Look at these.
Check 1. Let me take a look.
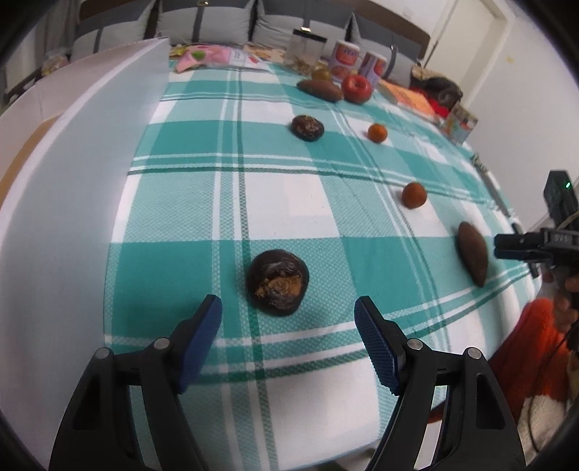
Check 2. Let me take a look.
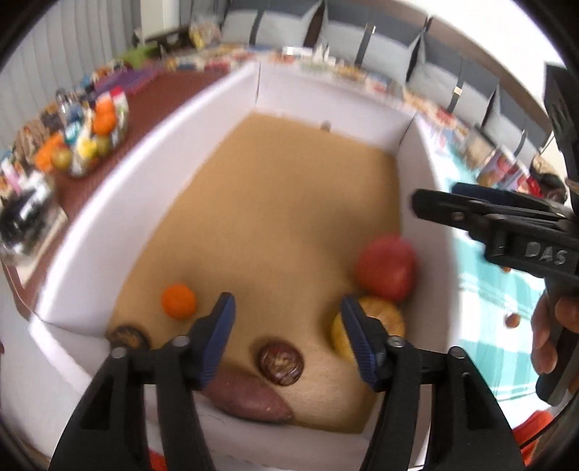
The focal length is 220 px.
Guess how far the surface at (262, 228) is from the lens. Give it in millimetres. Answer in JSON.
{"answer_mm": 249}
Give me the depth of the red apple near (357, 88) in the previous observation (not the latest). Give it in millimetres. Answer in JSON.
{"answer_mm": 358}
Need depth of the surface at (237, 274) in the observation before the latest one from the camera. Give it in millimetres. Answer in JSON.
{"answer_mm": 150}
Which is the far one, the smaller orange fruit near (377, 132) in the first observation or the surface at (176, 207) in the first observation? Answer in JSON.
{"answer": "smaller orange fruit near (377, 132) in the first observation"}
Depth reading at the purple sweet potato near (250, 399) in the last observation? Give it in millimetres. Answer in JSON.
{"answer_mm": 136}
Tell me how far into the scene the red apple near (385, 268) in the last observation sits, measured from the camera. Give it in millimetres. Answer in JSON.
{"answer_mm": 181}
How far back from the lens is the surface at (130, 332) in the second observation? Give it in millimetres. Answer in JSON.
{"answer_mm": 152}
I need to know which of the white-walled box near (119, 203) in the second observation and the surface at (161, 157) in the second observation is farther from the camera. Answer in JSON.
{"answer": "surface at (161, 157) in the second observation"}
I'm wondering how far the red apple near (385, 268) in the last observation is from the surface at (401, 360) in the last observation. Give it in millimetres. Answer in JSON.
{"answer_mm": 130}
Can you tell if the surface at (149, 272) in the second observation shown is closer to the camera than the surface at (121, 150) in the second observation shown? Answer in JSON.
{"answer": true}
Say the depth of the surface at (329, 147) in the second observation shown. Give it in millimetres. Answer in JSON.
{"answer_mm": 342}
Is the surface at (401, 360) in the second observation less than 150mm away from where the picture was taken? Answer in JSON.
{"answer": true}
